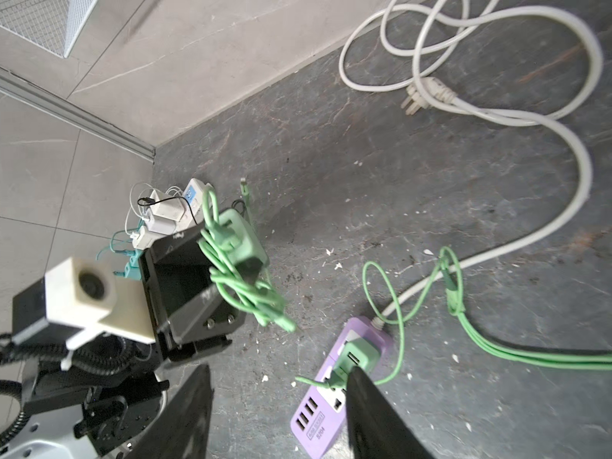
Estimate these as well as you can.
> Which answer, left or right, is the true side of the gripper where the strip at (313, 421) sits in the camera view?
Right.
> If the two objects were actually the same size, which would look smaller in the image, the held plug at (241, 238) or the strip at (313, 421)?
The strip.
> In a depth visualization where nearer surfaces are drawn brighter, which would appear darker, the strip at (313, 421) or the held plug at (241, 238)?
The strip.
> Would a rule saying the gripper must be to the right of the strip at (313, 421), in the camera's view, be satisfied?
No.
